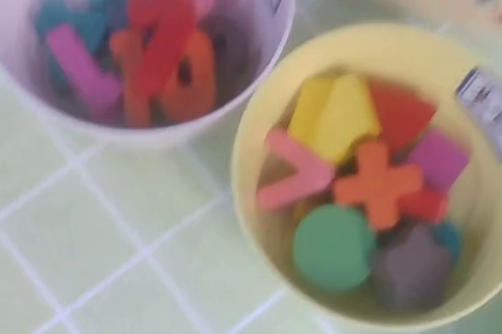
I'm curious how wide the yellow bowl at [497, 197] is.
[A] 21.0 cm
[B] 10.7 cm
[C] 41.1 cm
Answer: B
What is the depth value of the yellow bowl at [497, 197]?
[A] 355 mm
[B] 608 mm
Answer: A
